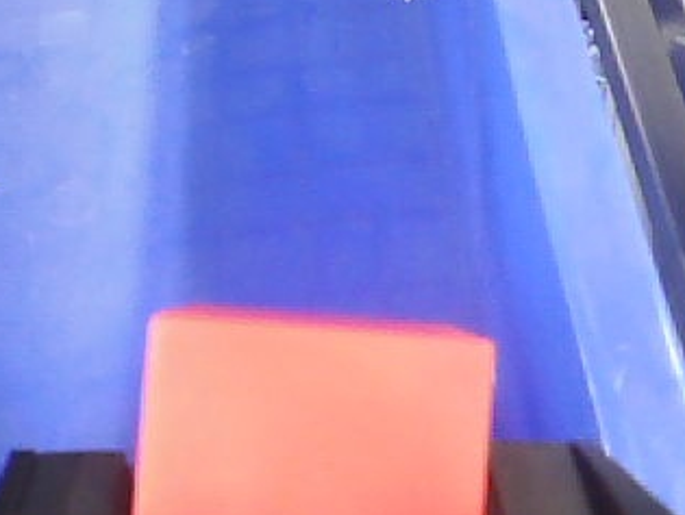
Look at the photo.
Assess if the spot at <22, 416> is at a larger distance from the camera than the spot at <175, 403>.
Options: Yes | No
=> Yes
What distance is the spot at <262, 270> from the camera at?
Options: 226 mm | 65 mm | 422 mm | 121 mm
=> 422 mm
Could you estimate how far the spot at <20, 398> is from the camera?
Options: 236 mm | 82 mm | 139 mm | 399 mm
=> 399 mm
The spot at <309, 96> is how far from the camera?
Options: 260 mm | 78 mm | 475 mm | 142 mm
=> 475 mm
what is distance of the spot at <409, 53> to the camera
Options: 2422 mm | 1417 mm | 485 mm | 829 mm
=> 485 mm
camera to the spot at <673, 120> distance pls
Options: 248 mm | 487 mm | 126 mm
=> 487 mm
